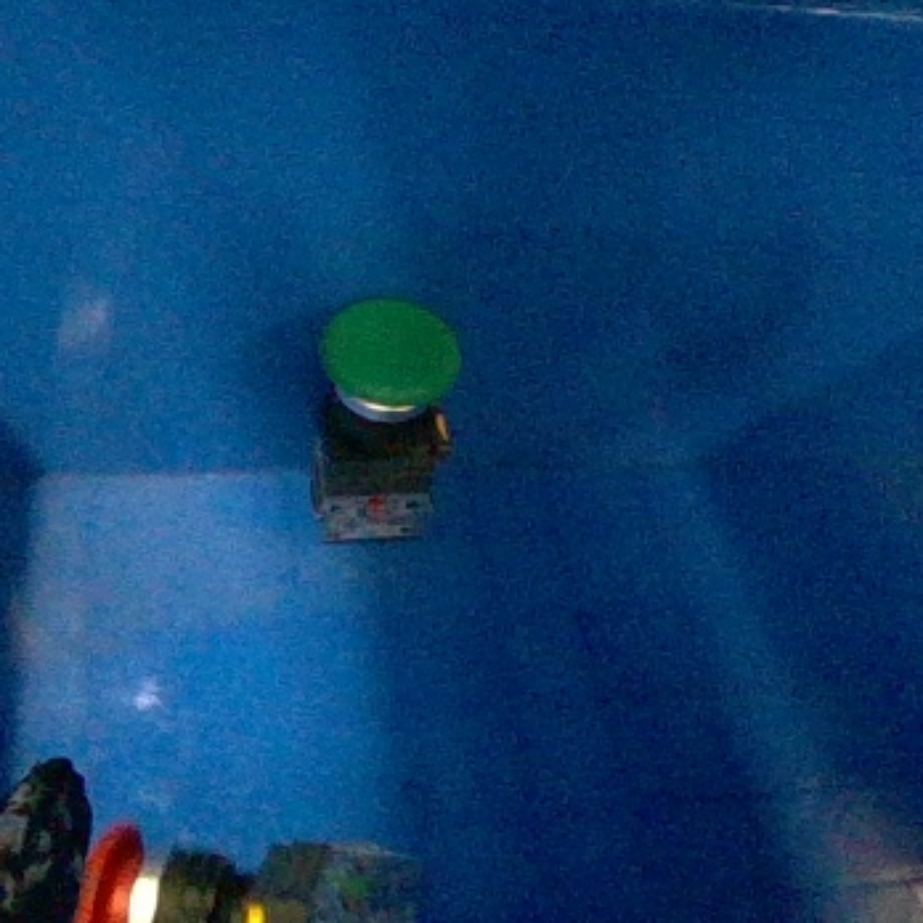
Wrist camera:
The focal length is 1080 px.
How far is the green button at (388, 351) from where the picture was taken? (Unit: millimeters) 286mm.
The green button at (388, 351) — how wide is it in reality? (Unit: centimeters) 3.6cm.
